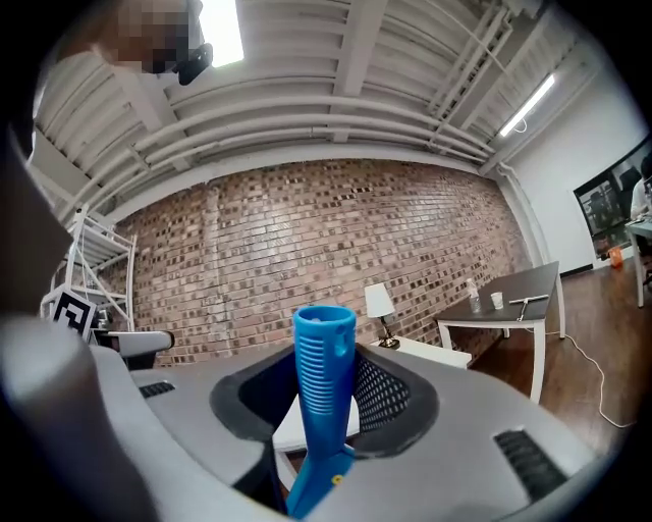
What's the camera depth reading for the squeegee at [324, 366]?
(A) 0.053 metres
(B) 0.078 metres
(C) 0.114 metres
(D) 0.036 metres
B
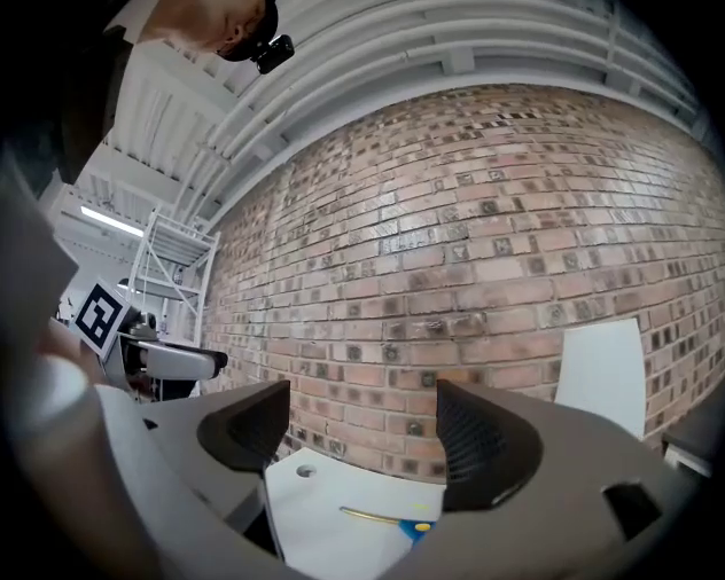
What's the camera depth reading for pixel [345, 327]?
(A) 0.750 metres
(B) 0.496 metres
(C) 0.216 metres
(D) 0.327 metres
B
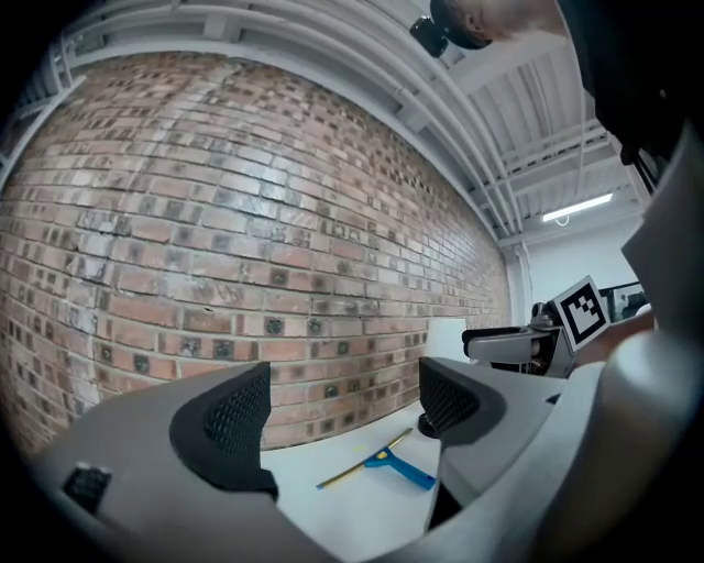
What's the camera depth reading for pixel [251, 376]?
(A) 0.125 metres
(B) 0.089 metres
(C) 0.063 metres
C
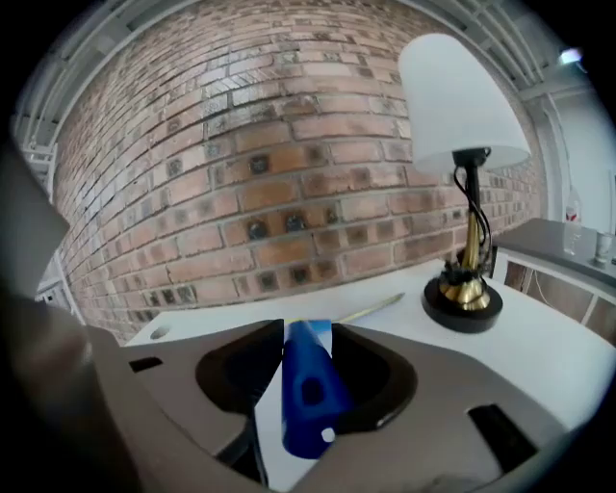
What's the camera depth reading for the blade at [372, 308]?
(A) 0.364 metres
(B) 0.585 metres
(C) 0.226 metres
C
